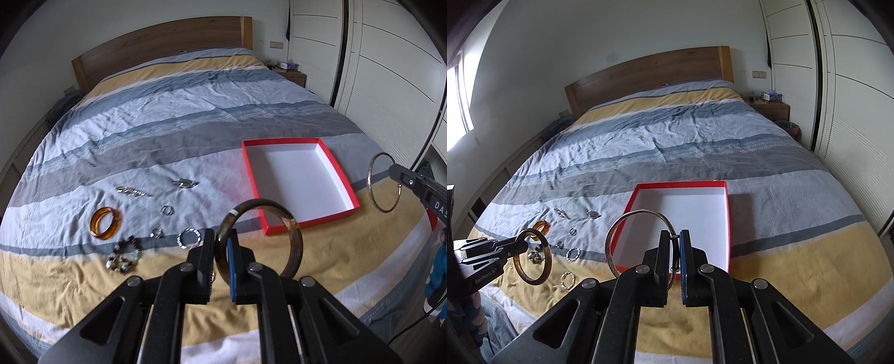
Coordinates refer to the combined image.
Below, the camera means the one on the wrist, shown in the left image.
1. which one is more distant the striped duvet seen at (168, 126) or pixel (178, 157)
The striped duvet seen at (168, 126)
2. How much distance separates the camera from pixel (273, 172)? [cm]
35.8 cm
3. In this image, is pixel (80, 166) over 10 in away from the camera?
Yes
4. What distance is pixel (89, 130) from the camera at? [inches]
23.0 in
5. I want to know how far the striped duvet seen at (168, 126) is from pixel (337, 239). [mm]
552 mm
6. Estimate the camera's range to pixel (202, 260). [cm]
7.9 cm
